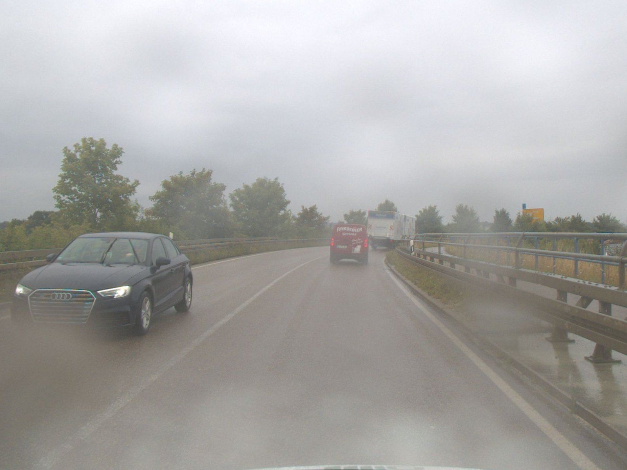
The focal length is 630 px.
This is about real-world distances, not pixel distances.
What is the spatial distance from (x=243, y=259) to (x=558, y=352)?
27778 millimetres

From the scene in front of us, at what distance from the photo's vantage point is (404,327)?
1058 centimetres

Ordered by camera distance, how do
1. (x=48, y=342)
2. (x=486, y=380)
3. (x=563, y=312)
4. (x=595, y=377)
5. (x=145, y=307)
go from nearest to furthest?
(x=595, y=377) < (x=486, y=380) < (x=563, y=312) < (x=48, y=342) < (x=145, y=307)

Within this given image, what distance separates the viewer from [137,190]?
29.2m

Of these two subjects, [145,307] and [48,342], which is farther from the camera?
[145,307]

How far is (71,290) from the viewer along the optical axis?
30.0ft

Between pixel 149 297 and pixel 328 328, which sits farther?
pixel 328 328

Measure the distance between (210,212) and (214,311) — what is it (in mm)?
31025

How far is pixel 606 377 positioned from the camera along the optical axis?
6357mm

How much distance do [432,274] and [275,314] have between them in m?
9.56

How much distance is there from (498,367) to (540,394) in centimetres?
131

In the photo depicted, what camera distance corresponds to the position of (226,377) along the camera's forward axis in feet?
22.4

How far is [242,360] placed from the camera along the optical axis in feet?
25.4

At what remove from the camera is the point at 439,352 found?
8229 mm

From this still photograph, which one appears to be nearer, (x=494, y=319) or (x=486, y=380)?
(x=486, y=380)

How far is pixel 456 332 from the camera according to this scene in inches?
398

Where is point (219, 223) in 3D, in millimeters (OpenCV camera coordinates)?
(-6286, -737, 42585)

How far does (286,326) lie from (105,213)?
2180 cm

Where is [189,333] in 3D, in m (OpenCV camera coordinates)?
(-1.87, 1.42, 9.64)

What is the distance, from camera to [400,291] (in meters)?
17.7

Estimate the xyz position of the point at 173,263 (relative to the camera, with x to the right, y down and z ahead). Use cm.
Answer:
(-236, 46, 1078)

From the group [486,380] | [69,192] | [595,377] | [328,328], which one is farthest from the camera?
[69,192]

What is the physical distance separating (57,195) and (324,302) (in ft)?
61.5
